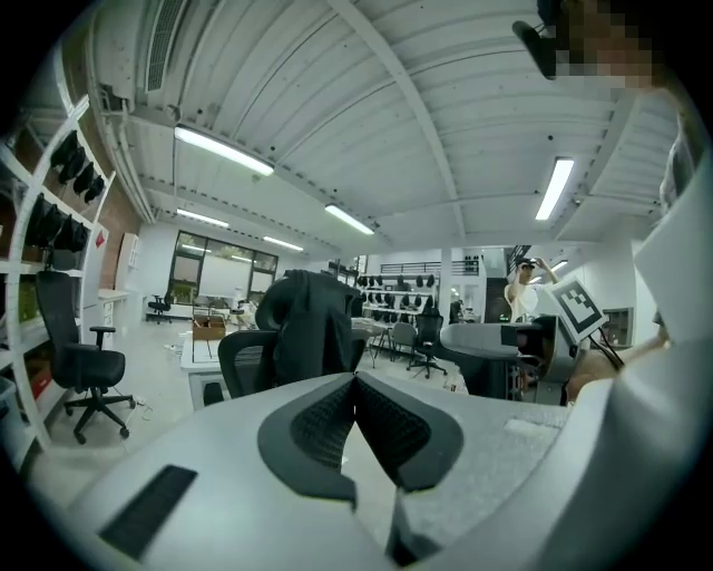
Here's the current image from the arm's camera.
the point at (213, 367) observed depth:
51.6 cm
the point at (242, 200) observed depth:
292.9 cm
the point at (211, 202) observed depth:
276.7 cm
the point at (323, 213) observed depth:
347.8 cm
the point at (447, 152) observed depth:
151.8 cm
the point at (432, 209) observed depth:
257.7 cm
